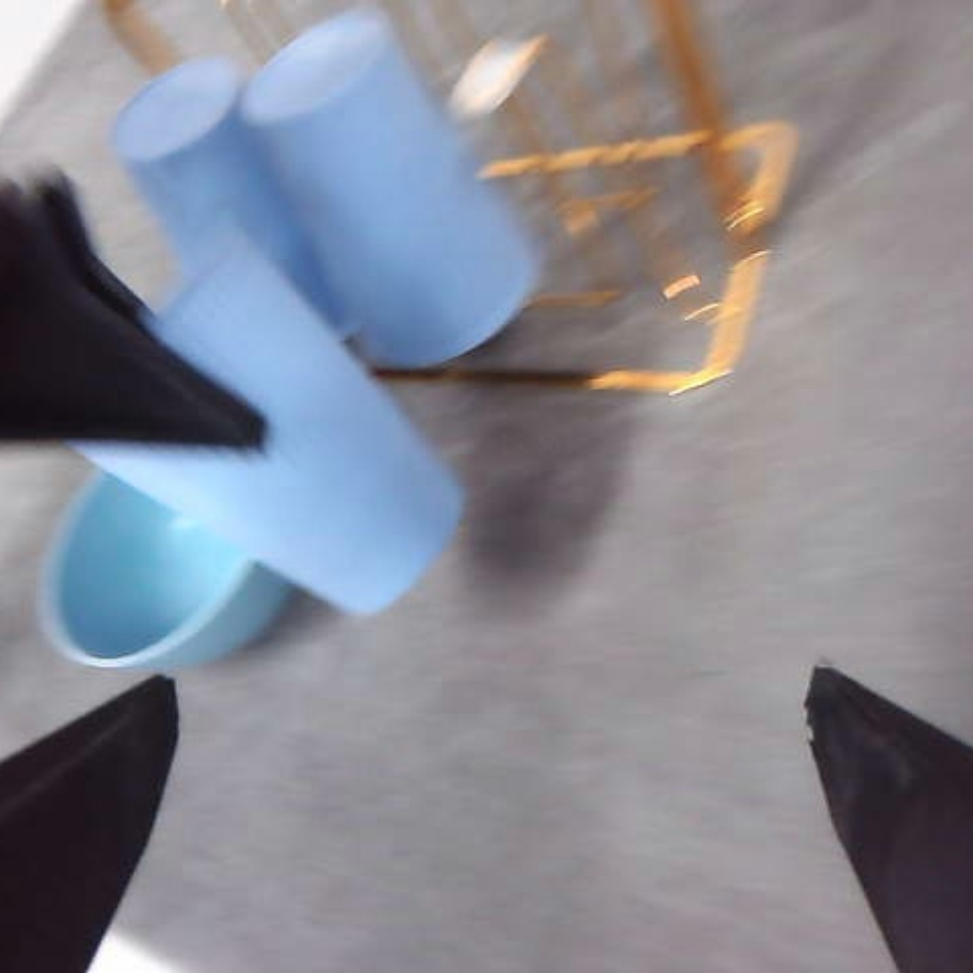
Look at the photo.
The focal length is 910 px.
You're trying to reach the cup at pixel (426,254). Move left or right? Left.
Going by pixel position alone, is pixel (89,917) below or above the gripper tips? Below.
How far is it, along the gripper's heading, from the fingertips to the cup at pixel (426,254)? 23.8 centimeters.
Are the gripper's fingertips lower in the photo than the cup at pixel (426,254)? Yes.
